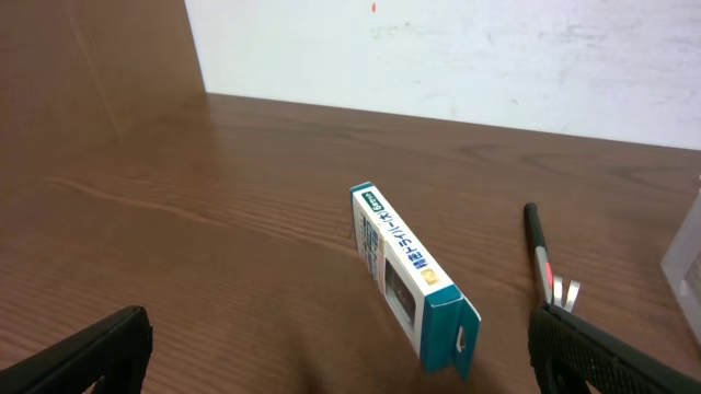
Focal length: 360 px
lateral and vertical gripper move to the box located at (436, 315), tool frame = 2.0 inches right, 3.2 inches down
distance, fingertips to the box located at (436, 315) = 5.1 inches
